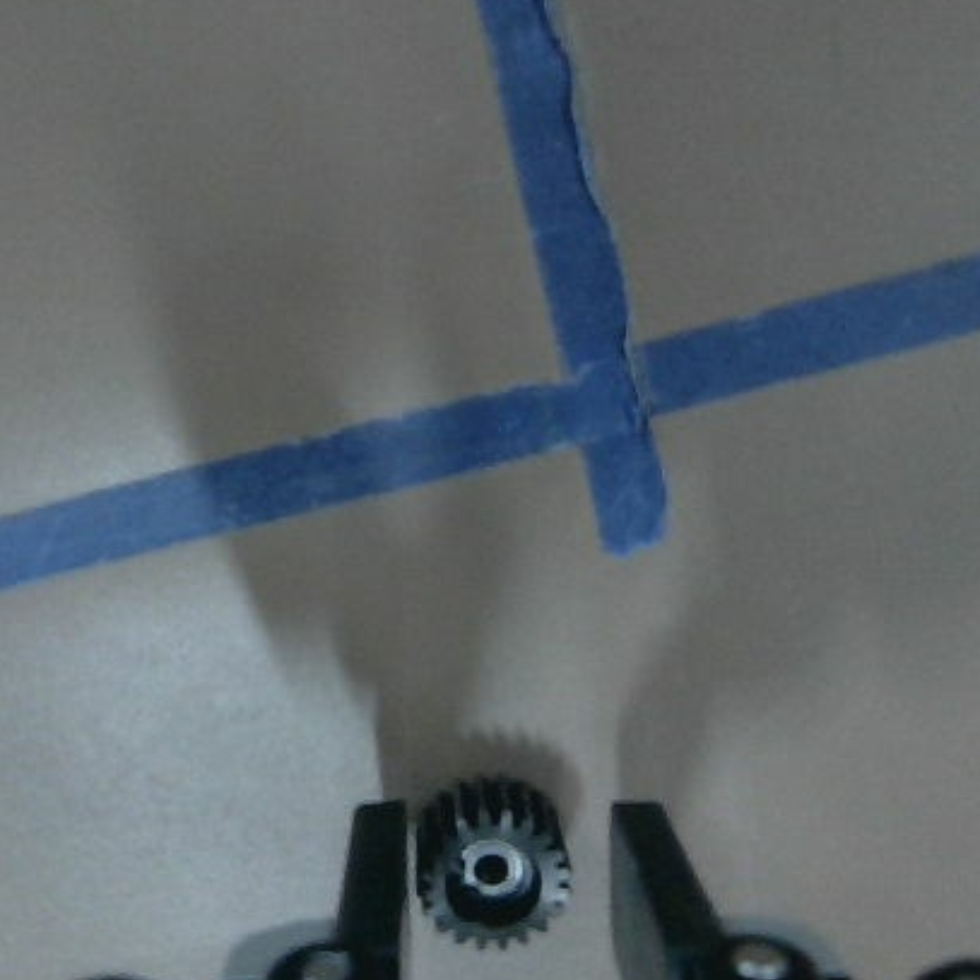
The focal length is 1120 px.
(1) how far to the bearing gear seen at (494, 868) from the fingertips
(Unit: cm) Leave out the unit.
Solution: 0.2
